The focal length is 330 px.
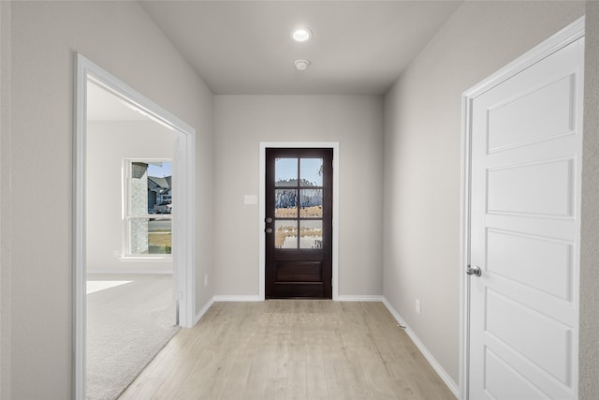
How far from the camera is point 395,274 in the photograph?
146 inches

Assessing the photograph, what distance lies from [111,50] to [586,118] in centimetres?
224

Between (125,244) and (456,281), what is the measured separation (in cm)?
543

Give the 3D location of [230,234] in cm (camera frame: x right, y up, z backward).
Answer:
(-87, -44, -420)

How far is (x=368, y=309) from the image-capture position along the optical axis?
391 cm

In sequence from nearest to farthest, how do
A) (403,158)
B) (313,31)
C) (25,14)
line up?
(25,14) < (313,31) < (403,158)

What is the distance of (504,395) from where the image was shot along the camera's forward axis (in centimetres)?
176

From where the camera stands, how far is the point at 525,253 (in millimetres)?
1603

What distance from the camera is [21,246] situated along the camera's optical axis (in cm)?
132

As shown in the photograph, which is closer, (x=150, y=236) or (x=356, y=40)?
(x=356, y=40)

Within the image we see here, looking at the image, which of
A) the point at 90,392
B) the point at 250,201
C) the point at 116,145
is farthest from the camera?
the point at 116,145

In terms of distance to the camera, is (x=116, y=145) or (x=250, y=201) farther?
(x=116, y=145)

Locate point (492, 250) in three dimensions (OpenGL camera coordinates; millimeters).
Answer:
(1097, -287, -1876)

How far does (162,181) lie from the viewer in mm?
6035

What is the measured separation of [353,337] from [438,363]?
0.81m

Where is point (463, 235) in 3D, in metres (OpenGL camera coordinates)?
(1.07, -0.23, -2.16)

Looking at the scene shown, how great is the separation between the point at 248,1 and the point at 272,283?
10.4 ft

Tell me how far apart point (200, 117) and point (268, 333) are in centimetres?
238

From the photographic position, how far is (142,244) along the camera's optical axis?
592 cm

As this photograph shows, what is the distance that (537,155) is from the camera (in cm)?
150

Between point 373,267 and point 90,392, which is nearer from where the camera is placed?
point 90,392

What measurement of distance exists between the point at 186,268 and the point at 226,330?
73cm

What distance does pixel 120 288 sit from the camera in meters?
4.79
